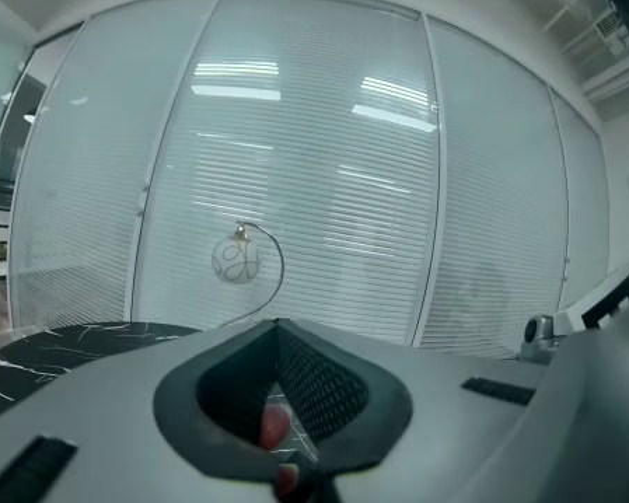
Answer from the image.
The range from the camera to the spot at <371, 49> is 68.5 centimetres.
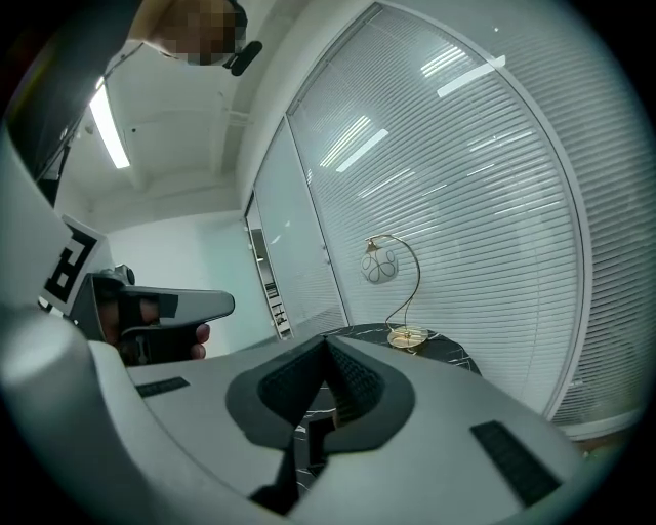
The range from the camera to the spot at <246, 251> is 260.9 centimetres.
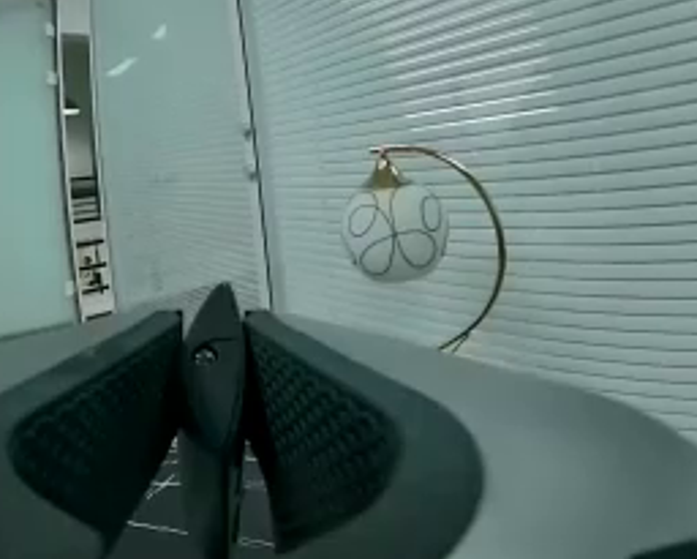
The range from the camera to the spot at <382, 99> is 65.7 centimetres.
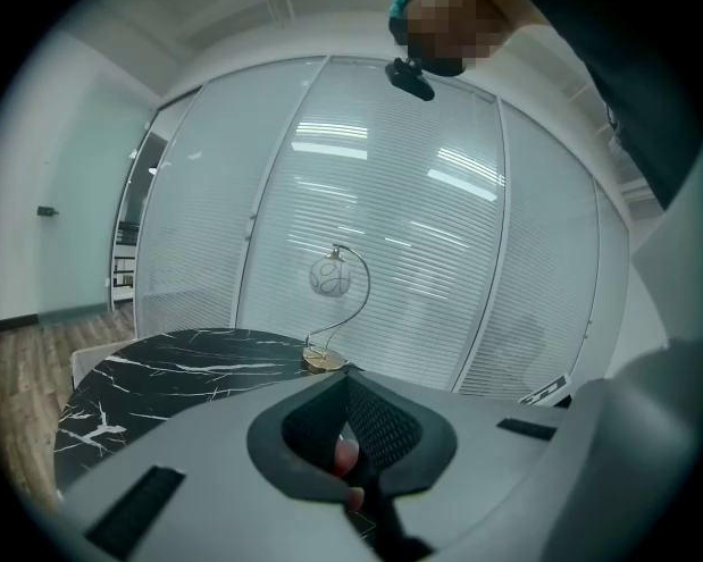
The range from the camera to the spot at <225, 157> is 68.6 centimetres.
